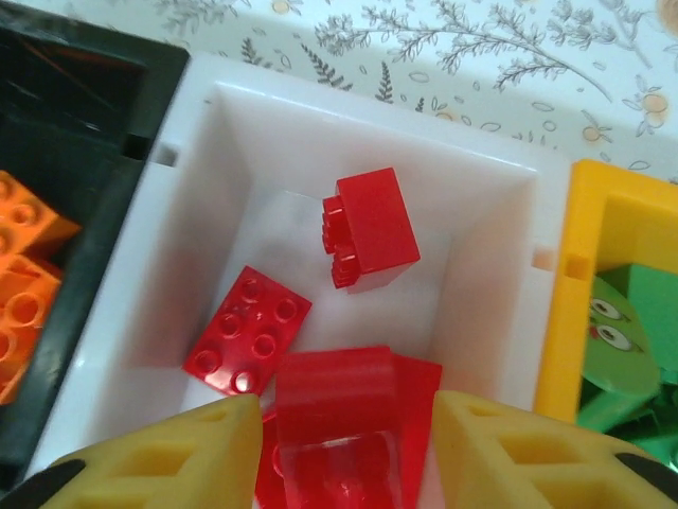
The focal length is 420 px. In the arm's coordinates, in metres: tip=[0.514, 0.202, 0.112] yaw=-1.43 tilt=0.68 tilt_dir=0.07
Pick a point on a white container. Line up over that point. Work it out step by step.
White container: pixel (255, 143)
Spot straight below the gripper: (342, 402)
Offset right in the picture: about -0.028 m
Offset up in the picture: about 0.087 m
Picture right, in the arm's axes = (cos(yaw), sin(yaw)) = (cos(-1.43), sin(-1.43)) = (0.140, -0.990)
Picture up, in the arm's axes = (-sin(yaw), cos(yaw)) = (0.990, 0.140)
Move = offset right * picture right + offset up * picture up = -0.028 * (0.140, -0.990) + 0.087 * (0.990, 0.140) = (0.082, 0.040) m
Target = tip + move = (0.514, 0.202) + (0.082, 0.040) = (0.596, 0.242) m
Length of the move = sqrt(0.082^2 + 0.040^2) = 0.091 m
Lined up already (within 0.02 m)? 0.091 >= 0.02, so no
